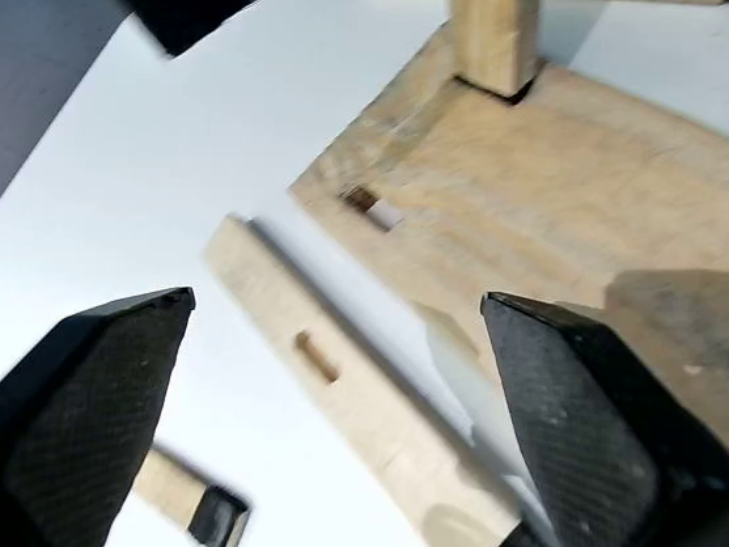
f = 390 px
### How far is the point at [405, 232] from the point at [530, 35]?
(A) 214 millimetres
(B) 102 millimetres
B

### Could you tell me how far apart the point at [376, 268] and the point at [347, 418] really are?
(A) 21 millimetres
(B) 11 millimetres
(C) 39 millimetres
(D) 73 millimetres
D

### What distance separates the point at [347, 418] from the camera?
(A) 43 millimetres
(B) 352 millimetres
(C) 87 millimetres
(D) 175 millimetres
D

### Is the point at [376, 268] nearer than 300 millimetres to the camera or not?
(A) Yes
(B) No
A

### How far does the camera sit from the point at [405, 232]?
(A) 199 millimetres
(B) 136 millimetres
A

